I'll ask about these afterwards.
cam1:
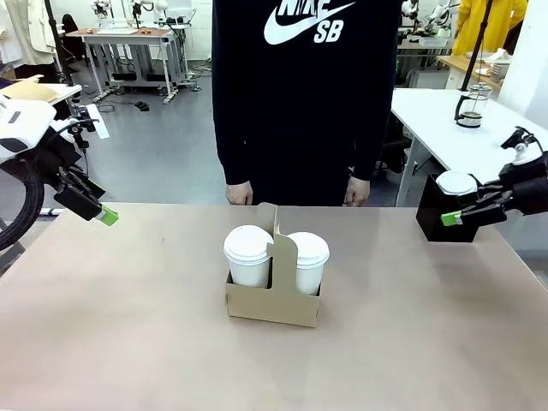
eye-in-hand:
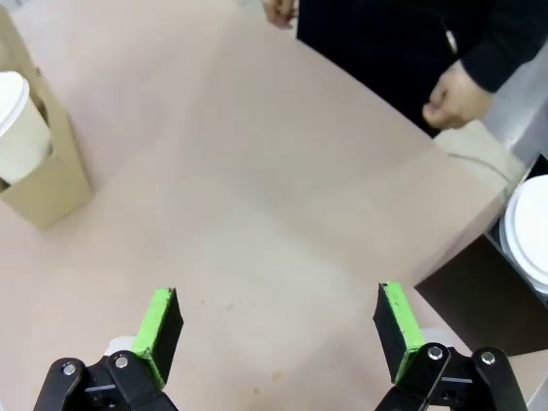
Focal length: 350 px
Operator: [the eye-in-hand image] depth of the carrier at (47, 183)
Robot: about 31.7 centimetres
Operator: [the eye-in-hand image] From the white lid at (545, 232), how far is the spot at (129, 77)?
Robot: about 52.5 centimetres
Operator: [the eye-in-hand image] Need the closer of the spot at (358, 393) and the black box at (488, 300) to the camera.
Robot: the black box at (488, 300)
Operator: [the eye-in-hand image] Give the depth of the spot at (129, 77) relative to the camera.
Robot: about 46.7 centimetres
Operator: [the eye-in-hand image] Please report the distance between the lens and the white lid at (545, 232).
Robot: about 18.7 centimetres
